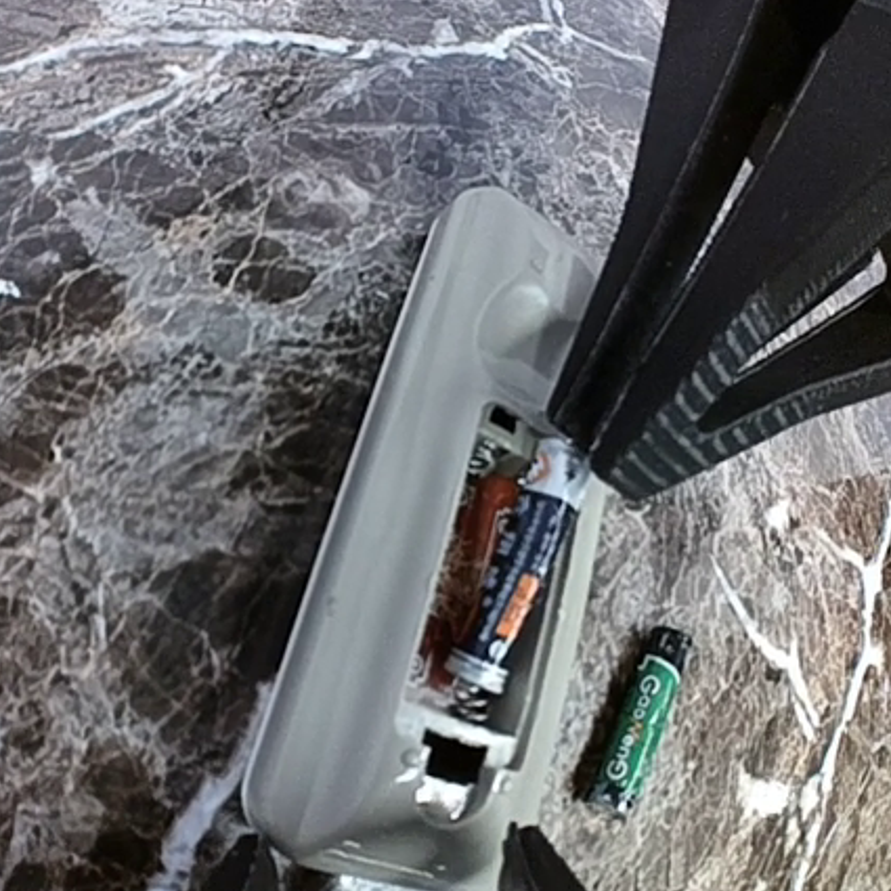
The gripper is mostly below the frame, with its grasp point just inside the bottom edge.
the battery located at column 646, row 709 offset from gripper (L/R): right by 54 mm
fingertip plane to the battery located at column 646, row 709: 44 mm
